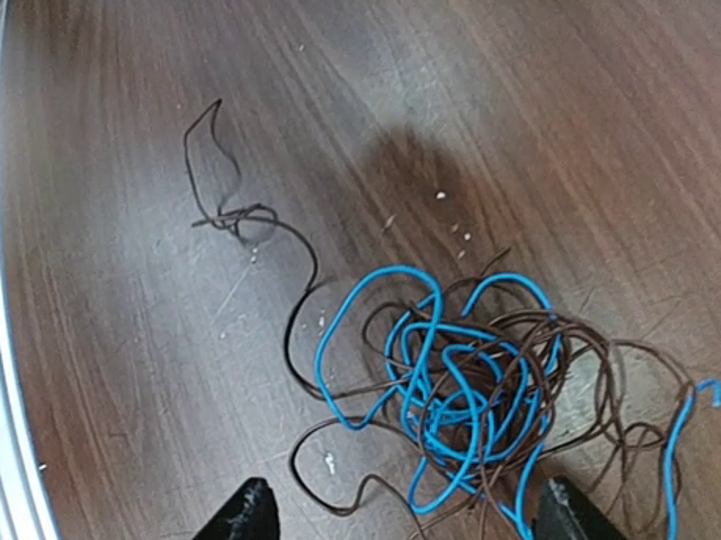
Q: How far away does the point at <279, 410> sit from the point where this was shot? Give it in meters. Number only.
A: 0.23
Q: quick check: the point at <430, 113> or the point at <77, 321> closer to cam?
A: point at <430, 113>
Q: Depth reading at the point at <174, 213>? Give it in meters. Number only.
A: 0.27
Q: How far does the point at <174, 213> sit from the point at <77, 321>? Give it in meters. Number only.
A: 0.09
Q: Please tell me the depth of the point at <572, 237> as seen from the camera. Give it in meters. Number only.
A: 0.21
